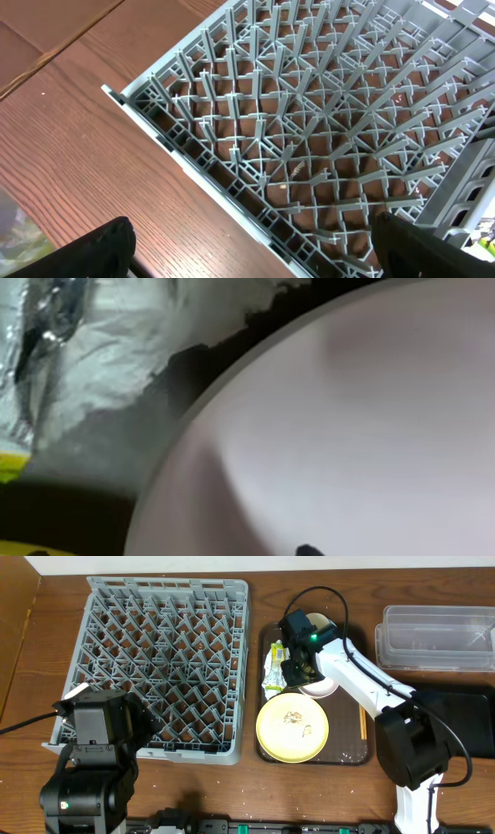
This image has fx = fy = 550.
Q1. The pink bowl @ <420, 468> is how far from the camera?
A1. The pink bowl @ <420, 468> sits about 14.9 centimetres away.

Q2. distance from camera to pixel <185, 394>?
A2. I'd say 13.8 centimetres.

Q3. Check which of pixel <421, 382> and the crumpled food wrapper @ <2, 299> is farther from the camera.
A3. Pixel <421, 382> is further away.

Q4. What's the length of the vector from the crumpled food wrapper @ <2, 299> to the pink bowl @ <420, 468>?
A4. ~11.0 centimetres

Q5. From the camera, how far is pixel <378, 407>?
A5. Close to 14.2 centimetres.

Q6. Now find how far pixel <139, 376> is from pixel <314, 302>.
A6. That's roughly 4.6 centimetres.

